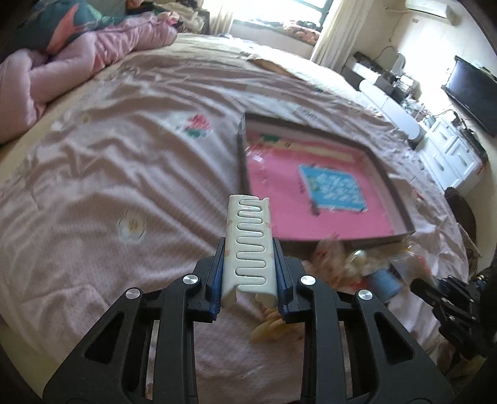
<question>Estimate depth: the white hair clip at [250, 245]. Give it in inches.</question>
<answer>3.9 inches</answer>
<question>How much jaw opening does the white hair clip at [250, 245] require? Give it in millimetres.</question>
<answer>26 millimetres</answer>
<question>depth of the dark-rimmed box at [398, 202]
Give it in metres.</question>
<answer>0.285 metres</answer>
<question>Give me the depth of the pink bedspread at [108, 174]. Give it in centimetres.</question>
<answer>19.2 centimetres</answer>
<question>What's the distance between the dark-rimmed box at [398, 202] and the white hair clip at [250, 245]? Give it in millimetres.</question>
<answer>343 millimetres</answer>
